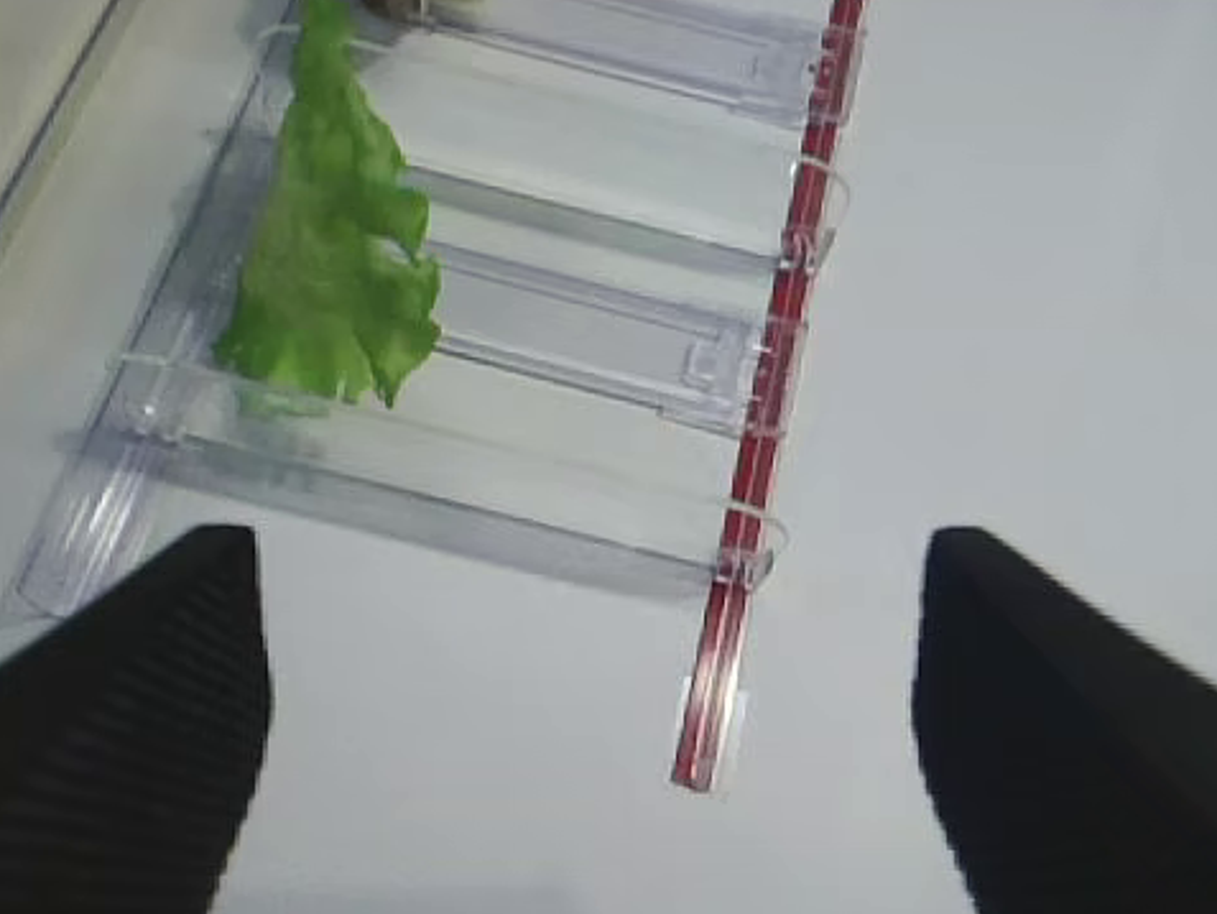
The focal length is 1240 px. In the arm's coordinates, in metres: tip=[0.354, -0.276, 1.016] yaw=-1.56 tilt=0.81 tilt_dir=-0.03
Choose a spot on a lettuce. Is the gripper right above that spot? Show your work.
Lettuce: pixel (335, 287)
Going straight down, the gripper lands at: (555, 784)
Offset right in the image ≈ -0.058 m
Offset up in the image ≈ 0.112 m
Image right, in the arm's axes = (cos(yaw), sin(yaw)) = (cos(-1.56), sin(-1.56)) = (0.011, -1.000)
Image up, in the arm's axes = (-sin(yaw), cos(yaw)) = (1.000, 0.011)
Move = offset right × image right + offset up × image up = -0.058 × (0.011, -1.000) + 0.112 × (1.000, 0.011) = (0.111, 0.059) m
Target = tip + move = (0.354, -0.276) + (0.111, 0.059) = (0.465, -0.217) m
Distance to move = √(0.111² + 0.059²) = 0.126 m
Lined up (within 0.02 m)? 0.126 ≥ 0.02, so no
